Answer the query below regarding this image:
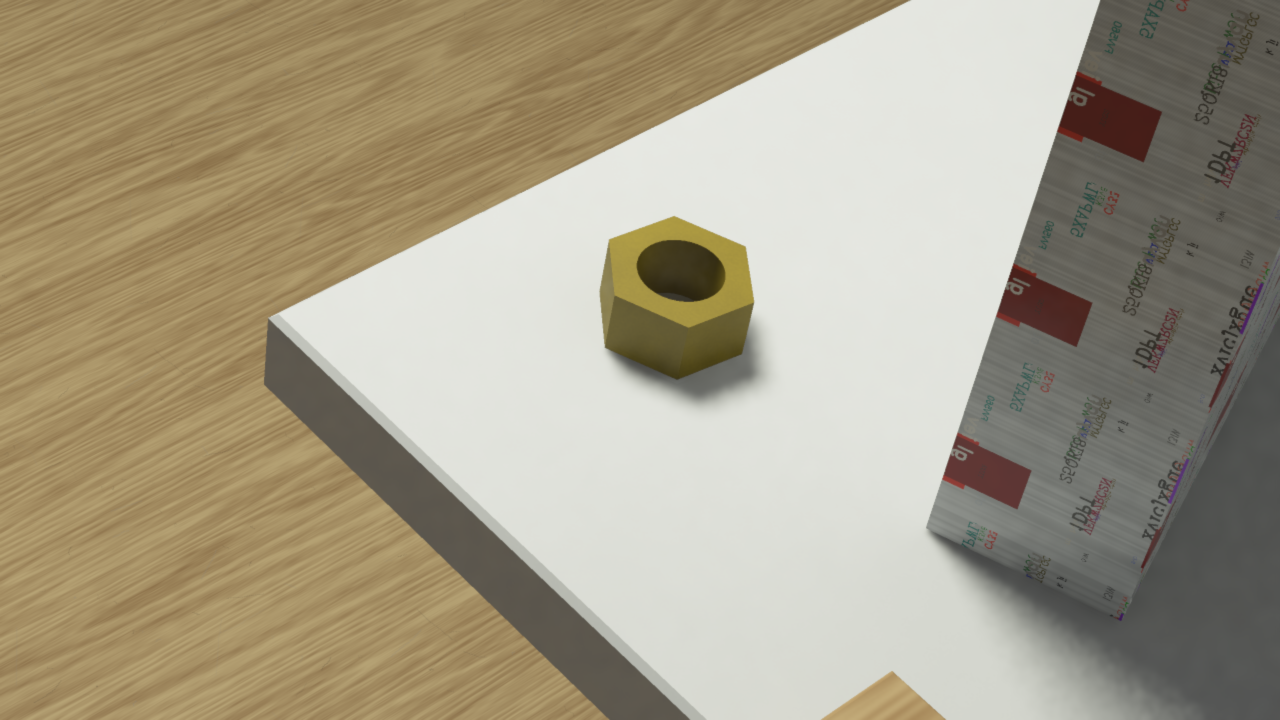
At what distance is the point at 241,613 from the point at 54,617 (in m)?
0.103

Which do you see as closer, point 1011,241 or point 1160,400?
point 1160,400

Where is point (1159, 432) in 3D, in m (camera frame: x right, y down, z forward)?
(0.125, 0.018, 0.648)

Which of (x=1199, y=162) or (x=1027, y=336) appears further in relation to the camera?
(x=1027, y=336)

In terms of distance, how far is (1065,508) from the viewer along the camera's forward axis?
2.221ft

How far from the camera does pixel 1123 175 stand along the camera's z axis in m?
0.607

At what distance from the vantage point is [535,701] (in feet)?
4.911

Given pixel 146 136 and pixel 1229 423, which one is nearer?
pixel 1229 423

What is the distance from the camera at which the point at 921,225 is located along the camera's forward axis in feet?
2.597

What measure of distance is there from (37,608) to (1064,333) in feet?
3.170

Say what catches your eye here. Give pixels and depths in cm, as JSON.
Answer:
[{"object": "nut", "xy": [685, 273], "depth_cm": 75.0}]

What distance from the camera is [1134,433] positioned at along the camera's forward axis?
2.138 ft

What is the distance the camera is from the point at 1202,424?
2.100ft

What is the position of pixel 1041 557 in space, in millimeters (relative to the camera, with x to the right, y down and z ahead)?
(104, 51, 691)

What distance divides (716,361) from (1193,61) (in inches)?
7.70

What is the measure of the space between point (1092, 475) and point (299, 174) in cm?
117.1

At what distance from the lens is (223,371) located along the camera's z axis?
1641 mm

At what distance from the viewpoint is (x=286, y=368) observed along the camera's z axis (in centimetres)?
73.3
